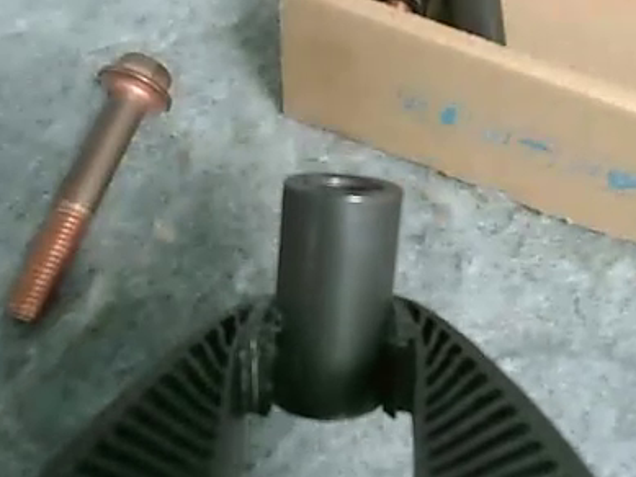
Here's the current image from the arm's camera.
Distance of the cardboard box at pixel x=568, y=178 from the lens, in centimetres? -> 18.0
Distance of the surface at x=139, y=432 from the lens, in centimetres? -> 9.3
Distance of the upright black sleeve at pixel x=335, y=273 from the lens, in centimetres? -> 11.7
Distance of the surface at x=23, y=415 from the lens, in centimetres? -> 17.0
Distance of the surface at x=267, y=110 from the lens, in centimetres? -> 20.8
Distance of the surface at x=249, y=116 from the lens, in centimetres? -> 20.7
